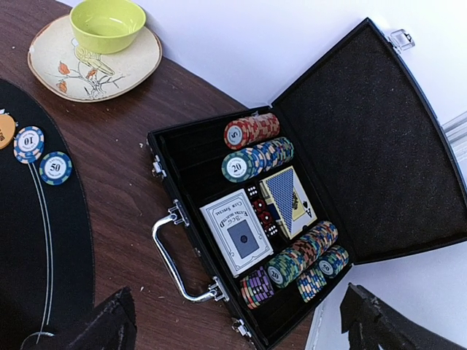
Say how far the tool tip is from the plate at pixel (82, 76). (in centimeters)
approx. 33.7 centimeters
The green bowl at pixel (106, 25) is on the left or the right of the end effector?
left
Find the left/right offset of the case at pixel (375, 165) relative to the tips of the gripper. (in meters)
right: 0.183 meters
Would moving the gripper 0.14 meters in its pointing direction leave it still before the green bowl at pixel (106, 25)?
yes
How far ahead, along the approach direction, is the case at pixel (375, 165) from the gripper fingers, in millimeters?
approx. 214 millimeters
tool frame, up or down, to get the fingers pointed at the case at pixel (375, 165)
down
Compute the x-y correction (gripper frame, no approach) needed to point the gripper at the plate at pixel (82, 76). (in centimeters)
left: 21.4 centimeters and up: 9.8 centimeters
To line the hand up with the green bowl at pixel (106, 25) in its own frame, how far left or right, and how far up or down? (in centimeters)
left: 20.7 centimeters and up: 17.6 centimeters
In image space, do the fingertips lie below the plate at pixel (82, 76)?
yes
